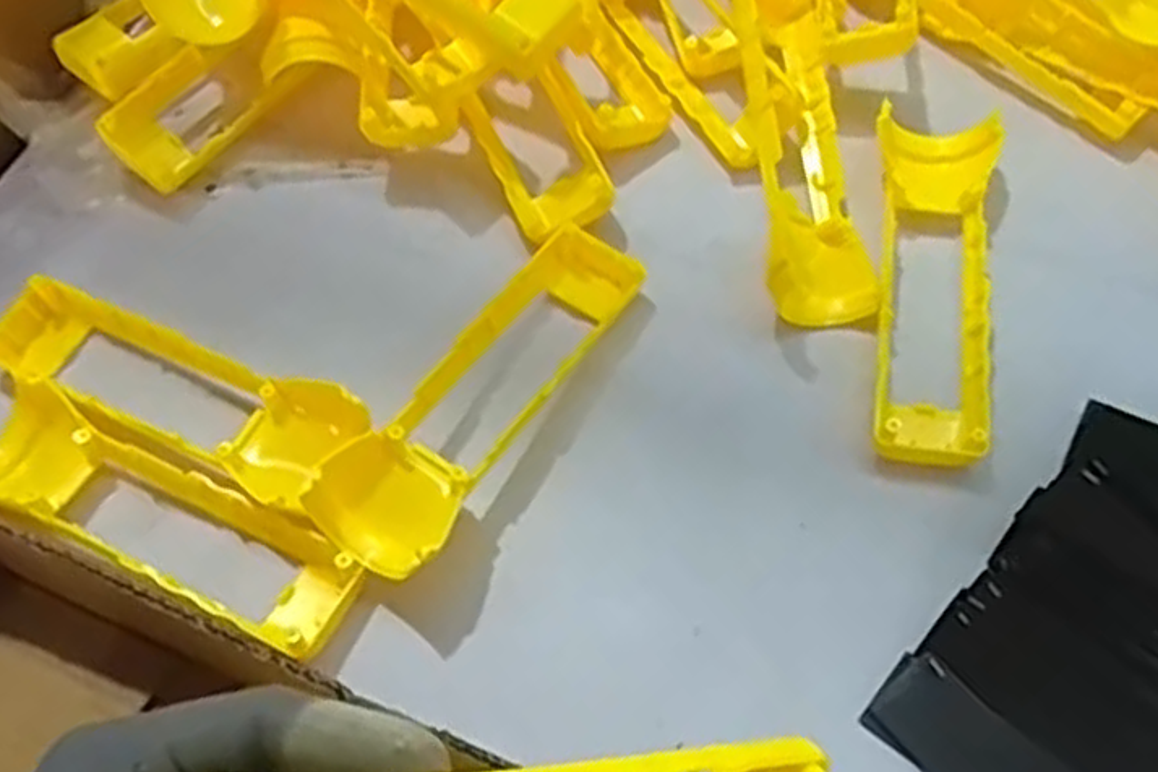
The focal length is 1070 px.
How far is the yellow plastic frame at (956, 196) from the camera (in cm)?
43.9
